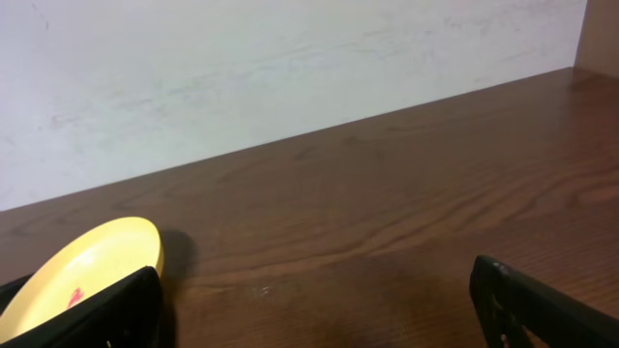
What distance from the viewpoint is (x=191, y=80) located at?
0.546 metres

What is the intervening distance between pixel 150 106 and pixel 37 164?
10.14 inches

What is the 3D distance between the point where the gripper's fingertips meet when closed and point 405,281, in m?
0.221

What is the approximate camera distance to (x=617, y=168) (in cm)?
35.3

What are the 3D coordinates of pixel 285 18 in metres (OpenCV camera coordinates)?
(-0.035, -0.257, 0.522)

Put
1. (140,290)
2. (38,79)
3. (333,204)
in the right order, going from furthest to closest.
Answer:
1. (38,79)
2. (333,204)
3. (140,290)

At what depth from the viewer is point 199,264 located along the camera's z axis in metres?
0.368

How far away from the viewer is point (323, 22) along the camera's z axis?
0.532 metres

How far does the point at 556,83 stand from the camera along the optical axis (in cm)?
58.1

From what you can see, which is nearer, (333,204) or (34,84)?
(333,204)

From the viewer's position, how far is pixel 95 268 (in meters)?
0.359

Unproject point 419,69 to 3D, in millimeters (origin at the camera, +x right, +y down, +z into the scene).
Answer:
(213, -196, 592)

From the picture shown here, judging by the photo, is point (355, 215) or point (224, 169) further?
point (224, 169)

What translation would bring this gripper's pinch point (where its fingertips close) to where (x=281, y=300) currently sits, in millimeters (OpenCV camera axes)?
(-23, 87, 204)

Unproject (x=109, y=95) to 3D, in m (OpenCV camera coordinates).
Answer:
(-0.342, -0.135, 0.541)

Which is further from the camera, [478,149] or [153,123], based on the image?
[153,123]

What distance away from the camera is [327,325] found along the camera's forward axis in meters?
0.266

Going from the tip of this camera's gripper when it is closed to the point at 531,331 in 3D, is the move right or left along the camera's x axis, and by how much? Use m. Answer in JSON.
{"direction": "right", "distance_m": 0.051}

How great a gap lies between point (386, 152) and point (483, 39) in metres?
0.306

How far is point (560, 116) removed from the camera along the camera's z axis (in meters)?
0.477

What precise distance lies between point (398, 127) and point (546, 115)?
22.5cm

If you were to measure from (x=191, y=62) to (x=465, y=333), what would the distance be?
0.533 metres

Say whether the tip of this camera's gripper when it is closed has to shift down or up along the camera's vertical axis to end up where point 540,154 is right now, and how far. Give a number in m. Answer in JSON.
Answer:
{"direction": "up", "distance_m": 0.059}

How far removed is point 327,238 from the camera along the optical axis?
358 mm

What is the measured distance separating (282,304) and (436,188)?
0.236m

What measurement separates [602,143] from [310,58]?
1.433 feet

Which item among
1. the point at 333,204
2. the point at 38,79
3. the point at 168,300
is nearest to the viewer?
the point at 168,300
